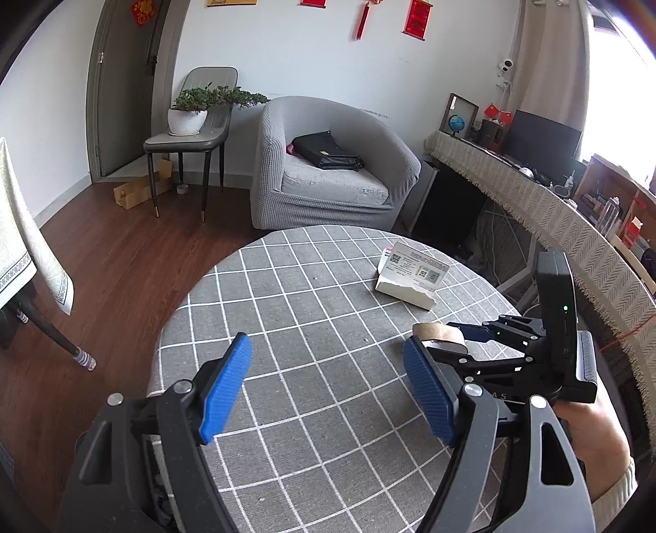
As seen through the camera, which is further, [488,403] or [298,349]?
[298,349]

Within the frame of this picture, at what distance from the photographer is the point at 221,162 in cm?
135.8

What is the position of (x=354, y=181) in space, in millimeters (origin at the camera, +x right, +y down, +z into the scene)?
(123, -391, 1045)

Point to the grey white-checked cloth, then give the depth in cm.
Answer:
(312,312), 24.8 cm

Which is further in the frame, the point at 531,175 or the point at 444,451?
the point at 531,175

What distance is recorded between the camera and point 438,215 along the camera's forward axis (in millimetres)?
1512

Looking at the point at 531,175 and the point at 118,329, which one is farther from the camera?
the point at 531,175

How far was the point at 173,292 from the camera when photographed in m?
0.833

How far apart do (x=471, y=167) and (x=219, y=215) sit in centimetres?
137.6

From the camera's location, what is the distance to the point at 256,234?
1.223 meters

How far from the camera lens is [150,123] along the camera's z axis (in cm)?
182.3

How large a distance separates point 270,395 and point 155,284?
0.916 m

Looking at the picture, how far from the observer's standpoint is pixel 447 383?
0.254 feet

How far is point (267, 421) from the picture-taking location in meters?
0.157

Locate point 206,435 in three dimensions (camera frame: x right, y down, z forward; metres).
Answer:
(-0.038, 0.052, 0.061)

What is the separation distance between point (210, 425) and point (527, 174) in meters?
1.267

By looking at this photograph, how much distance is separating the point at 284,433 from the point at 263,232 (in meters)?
1.170

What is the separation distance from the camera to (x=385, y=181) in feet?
3.646
